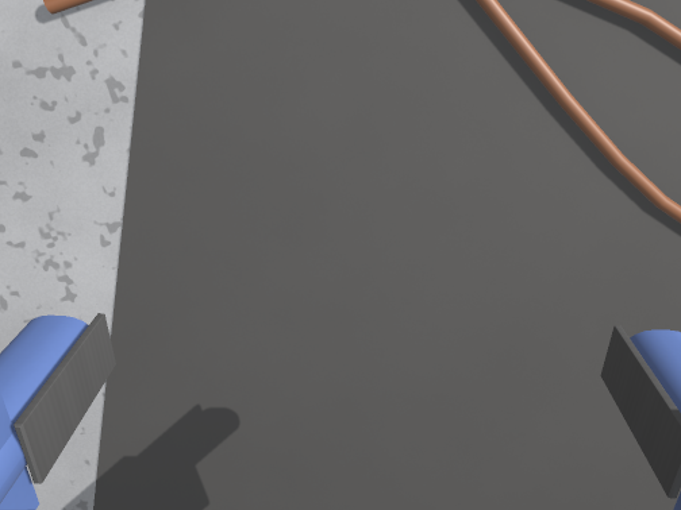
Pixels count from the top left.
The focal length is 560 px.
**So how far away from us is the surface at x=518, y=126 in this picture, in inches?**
About 7 in.

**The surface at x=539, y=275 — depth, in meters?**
About 0.20 m.

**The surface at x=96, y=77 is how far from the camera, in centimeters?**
About 17 cm.

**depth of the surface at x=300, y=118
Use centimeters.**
About 18 cm.

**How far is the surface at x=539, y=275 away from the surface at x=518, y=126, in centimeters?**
About 5 cm.

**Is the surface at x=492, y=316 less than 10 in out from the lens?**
Yes.

